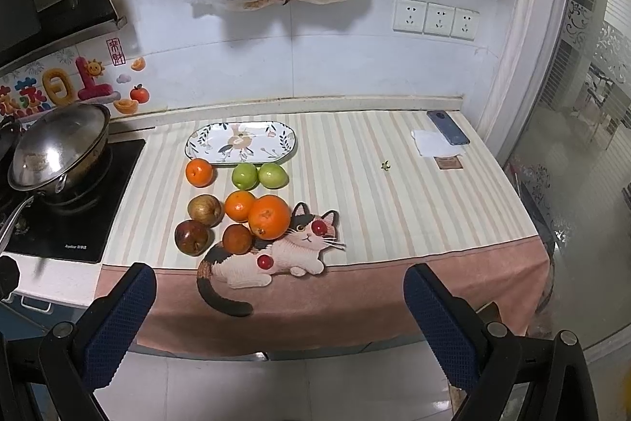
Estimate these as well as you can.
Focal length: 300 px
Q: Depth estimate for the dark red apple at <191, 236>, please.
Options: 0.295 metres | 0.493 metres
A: 0.493 metres
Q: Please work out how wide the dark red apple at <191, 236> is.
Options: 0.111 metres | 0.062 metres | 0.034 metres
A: 0.062 metres
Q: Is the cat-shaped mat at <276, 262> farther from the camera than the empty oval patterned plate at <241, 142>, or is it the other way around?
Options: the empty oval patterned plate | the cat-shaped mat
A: the empty oval patterned plate
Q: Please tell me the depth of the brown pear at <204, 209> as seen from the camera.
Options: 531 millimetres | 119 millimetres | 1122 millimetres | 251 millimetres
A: 531 millimetres
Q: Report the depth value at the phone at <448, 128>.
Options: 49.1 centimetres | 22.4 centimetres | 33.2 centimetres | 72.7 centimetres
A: 72.7 centimetres
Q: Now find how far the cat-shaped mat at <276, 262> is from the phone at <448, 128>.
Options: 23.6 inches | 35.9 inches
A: 23.6 inches
